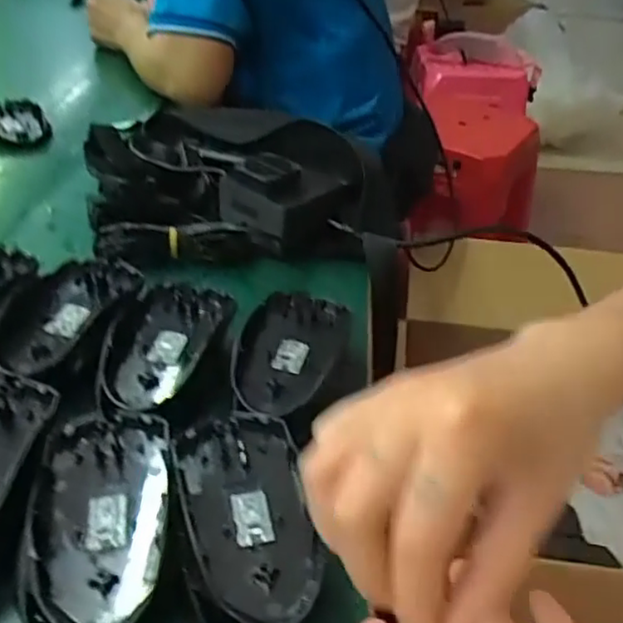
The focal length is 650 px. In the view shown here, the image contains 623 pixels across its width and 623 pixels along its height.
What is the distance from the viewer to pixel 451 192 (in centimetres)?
149.4

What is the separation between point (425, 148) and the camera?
49.45 inches

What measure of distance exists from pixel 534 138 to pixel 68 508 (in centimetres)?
140.3

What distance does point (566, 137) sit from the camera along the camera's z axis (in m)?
2.619

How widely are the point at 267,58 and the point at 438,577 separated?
2.484ft

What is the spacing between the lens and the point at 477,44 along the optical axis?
1877mm

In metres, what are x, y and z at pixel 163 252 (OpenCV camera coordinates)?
(-0.112, -0.044, 0.488)

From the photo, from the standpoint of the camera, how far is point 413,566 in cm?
20.8

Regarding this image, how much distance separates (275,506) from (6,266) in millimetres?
266

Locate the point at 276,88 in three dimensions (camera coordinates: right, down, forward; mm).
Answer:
(-48, -306, 888)

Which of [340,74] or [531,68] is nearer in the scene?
[340,74]

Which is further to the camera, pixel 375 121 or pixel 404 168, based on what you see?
pixel 404 168

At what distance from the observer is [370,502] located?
214 mm

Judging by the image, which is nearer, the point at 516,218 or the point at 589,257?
the point at 589,257

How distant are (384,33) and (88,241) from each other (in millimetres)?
571

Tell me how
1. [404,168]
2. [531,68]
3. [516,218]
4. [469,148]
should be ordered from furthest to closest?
1. [531,68]
2. [516,218]
3. [469,148]
4. [404,168]

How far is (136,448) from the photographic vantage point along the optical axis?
1.090 ft

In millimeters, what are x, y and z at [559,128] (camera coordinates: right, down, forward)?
(998, -737, 2596)

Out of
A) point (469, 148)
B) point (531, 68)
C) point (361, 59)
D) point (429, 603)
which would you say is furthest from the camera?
point (531, 68)

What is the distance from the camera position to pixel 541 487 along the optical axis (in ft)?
0.737

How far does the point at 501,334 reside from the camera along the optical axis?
3.336ft

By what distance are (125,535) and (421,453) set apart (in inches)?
6.16

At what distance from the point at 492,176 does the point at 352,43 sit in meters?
0.697
